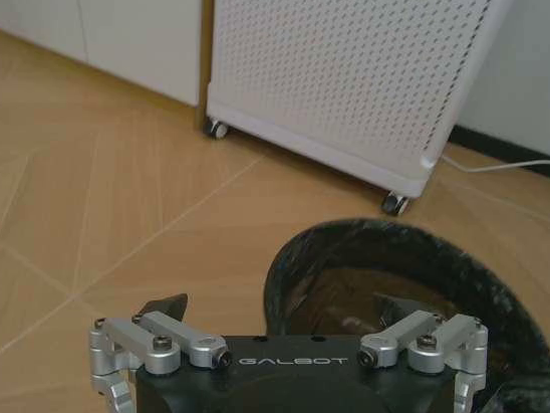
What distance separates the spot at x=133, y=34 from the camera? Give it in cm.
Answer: approx. 98.8 centimeters
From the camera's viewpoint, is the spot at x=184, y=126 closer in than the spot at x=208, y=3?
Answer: nope
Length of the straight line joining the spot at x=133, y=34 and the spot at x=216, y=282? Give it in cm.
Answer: approx. 70.1 centimeters
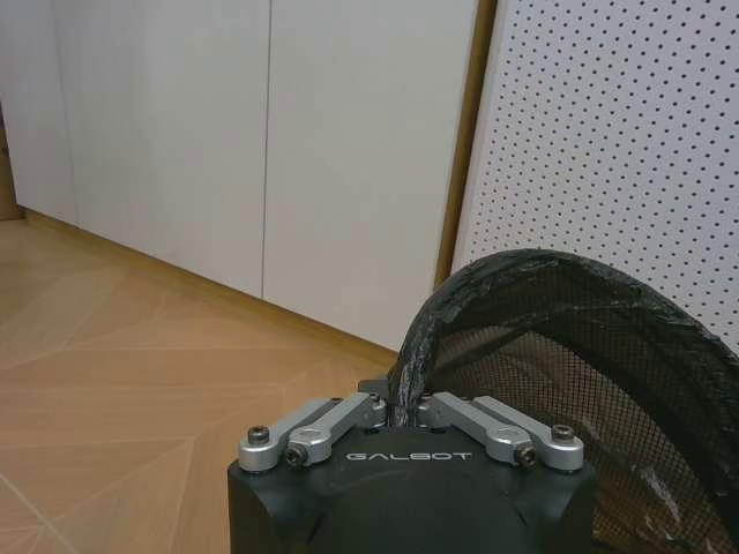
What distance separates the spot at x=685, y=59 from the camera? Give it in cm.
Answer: approx. 54.5 centimeters
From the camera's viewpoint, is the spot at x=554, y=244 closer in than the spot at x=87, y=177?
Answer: yep
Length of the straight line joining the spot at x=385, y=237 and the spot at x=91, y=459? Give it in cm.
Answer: approx. 56.0 centimeters
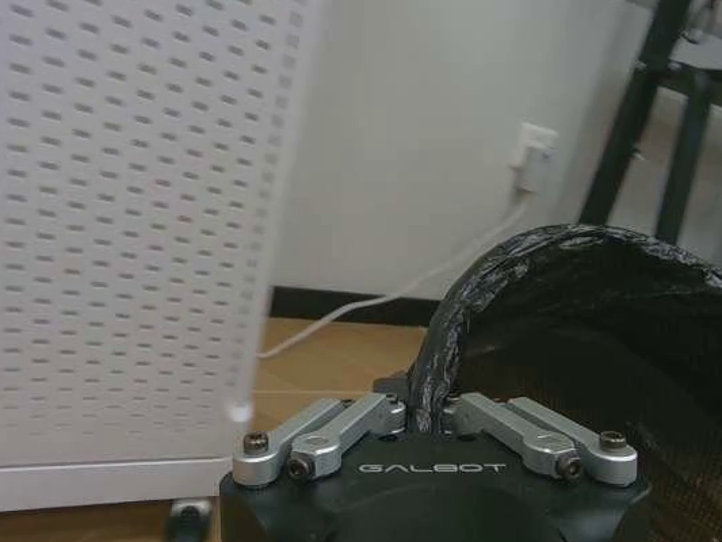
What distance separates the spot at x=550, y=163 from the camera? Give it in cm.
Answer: approx. 103.0 centimeters
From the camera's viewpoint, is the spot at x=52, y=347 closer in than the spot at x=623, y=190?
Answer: yep
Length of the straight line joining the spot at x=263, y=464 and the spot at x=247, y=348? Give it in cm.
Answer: approx. 30.0 centimeters
